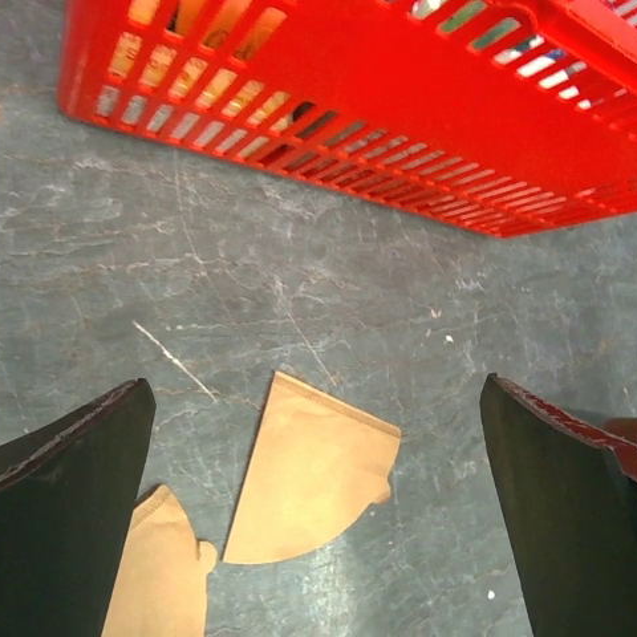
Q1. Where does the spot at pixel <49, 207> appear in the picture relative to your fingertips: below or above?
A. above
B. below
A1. A.

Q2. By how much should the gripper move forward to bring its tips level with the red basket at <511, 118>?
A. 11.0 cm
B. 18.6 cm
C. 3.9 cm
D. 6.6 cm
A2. B.

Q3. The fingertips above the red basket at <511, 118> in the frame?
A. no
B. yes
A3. A.

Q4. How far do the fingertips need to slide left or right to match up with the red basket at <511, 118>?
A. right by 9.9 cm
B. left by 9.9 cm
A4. A.

